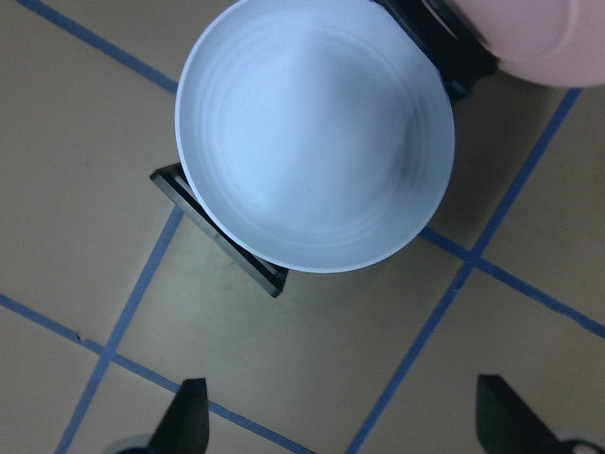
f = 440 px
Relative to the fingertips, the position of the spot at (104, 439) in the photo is lower.
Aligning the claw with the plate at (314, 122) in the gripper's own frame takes 0.7 cm left and 11.8 cm up.
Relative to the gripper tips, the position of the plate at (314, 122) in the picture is higher.
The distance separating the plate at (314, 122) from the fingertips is 22.0 cm.
